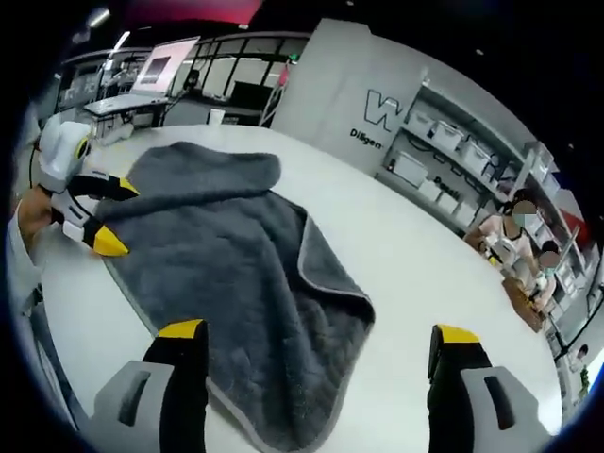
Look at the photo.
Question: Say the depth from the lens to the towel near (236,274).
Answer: around 0.21m

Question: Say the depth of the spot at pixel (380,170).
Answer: around 2.01m

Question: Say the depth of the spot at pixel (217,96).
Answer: around 2.35m

